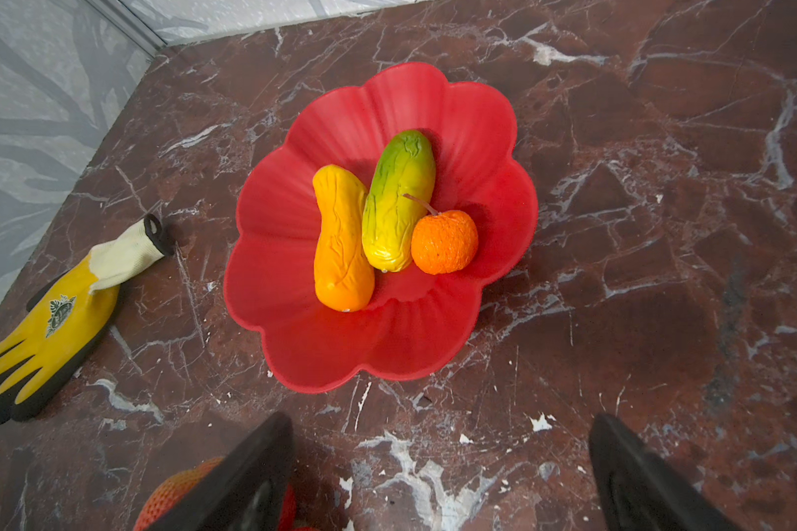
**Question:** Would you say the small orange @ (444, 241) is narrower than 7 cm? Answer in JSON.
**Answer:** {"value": true}

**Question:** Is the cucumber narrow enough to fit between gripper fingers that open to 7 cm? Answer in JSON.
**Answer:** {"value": true}

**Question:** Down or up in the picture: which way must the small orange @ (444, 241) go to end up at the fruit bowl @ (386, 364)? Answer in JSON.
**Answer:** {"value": "down"}

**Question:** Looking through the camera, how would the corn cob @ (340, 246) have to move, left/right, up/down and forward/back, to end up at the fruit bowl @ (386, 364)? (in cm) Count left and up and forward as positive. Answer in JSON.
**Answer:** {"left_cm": -4.3, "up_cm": -6.7, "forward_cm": -4.7}

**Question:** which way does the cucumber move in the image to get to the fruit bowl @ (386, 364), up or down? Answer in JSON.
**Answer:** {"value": "down"}

